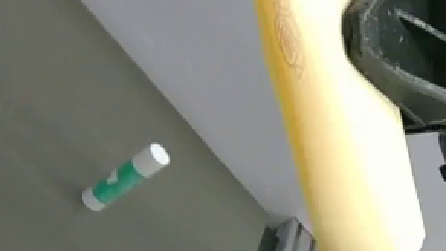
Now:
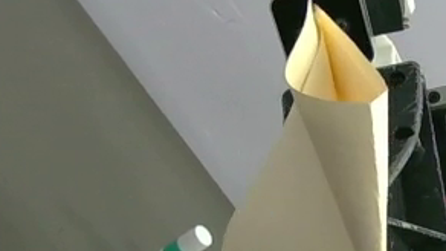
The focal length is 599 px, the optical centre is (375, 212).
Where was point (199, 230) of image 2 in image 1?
[154, 148]
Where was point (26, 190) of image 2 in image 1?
out of view
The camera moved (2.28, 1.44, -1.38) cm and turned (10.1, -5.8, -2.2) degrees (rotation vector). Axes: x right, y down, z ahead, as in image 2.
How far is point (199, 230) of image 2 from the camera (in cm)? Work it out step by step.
In image 1: (154, 148)
Lens distortion: small
With the camera's turn undone = (154, 148) rotated by (-10.1, 5.8, 2.2) degrees = (222, 247)
Parallax in x = 222 - 199 = 23 px
Pixels from centre = 222 - 375 = -153 px
Depth = (focal length * move right - pixels from centre * move ahead) / parallax = (599 * 2.28 - (-153) * (-1.38)) / 23 = (1365.72 - 211.14) / 23 = 1154.58 / 23 = 50.2 cm
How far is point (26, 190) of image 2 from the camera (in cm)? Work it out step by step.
In image 1: out of view, so can't triangulate
Estimated depth ~ 47.7 cm
